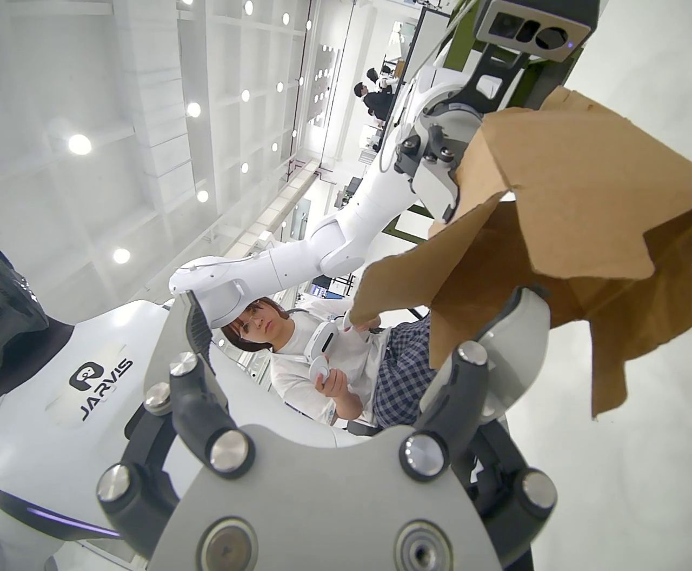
The z-distance from the camera to the spot at x=47, y=238 is 306 centimeters.
The depth of the spot at x=91, y=463 is 24 centimeters.
How much farther the spot at x=286, y=99 is than the spot at x=68, y=80 from the camera: 312 centimeters.
The z-distance from the camera to the spot at x=134, y=25 is 291 centimeters.
From the viewpoint of this photo, the spot at x=57, y=230 is 313 centimeters away.
In camera coordinates, the spot at x=284, y=369 has a depth of 93 centimeters.
Taking depth into account, the spot at x=47, y=238 and the spot at x=134, y=25 are 293 centimeters apart.
